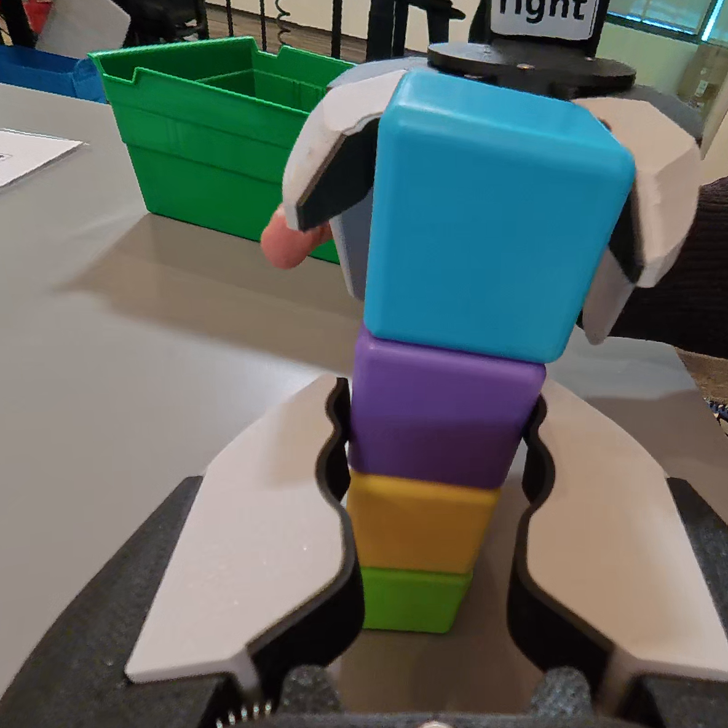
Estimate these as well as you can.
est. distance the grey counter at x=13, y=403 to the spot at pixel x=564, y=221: 27 cm.
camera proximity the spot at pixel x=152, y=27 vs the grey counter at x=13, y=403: The grey counter at x=13, y=403.
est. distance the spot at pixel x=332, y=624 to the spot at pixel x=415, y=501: 6 cm.
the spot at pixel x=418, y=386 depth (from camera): 11 cm.
